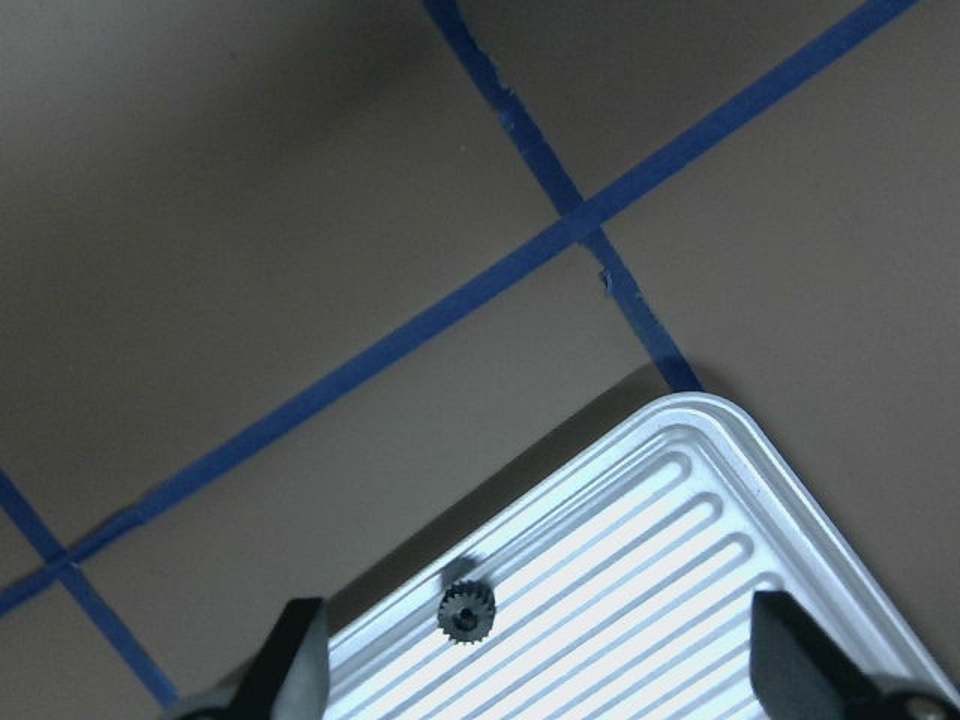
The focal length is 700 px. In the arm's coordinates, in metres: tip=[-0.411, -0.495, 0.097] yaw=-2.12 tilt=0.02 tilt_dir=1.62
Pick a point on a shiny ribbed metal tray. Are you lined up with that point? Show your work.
Shiny ribbed metal tray: at (624, 569)
Going straight down, the gripper lands at: (519, 479)
Offset right in the image ~ 0.039 m
Offset up in the image ~ -0.035 m
Image right, in the arm's axes = (cos(yaw), sin(yaw)) = (cos(-2.12), sin(-2.12)) = (-0.522, -0.853)
Image up, in the arm's axes = (-sin(yaw), cos(yaw)) = (0.853, -0.522)
Move = offset right * image right + offset up * image up = 0.039 * (-0.522, -0.853) + (-0.035) * (0.853, -0.522) = (-0.050, -0.015) m
Goal = tip + move = (-0.411, -0.495) + (-0.050, -0.015) = (-0.461, -0.510) m
Length of the move = sqrt((-0.050)**2 + (-0.015)**2) = 0.052 m
Lined up (within 0.02 m)? 0.052 >= 0.02, so no
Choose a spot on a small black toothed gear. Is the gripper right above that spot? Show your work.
Small black toothed gear: at (468, 608)
Going straight down, the gripper lands at: (519, 479)
Offset right in the image ~ -0.021 m
Offset up in the image ~ -0.047 m
Image right, in the arm's axes = (cos(yaw), sin(yaw)) = (cos(-2.12), sin(-2.12)) = (-0.522, -0.853)
Image up, in the arm's axes = (-sin(yaw), cos(yaw)) = (0.853, -0.522)
Move = offset right * image right + offset up * image up = -0.021 * (-0.522, -0.853) + (-0.047) * (0.853, -0.522) = (-0.029, 0.042) m
Goal = tip + move = (-0.411, -0.495) + (-0.029, 0.042) = (-0.440, -0.453) m
Length of the move = sqrt((-0.029)**2 + 0.042**2) = 0.051 m
Lined up (within 0.02 m)? 0.051 >= 0.02, so no
